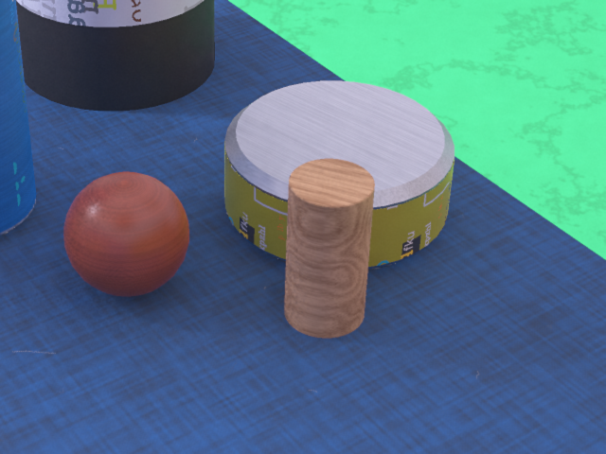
what is distance of the cylinder @ (328,247) to the camera
Answer in centimetres. -> 41.5 centimeters.
Depth reading at the point at (130,200)? Answer in centimetres. -> 42.8 centimeters.
Depth estimate for the point at (436,157), please. Answer in centimetres. -> Roughly 46.7 centimeters from the viewpoint.
Please give distance of the can @ (349,133) from the point at (414,411). Answer in centimetres. -> Somewhere around 11.6 centimeters.
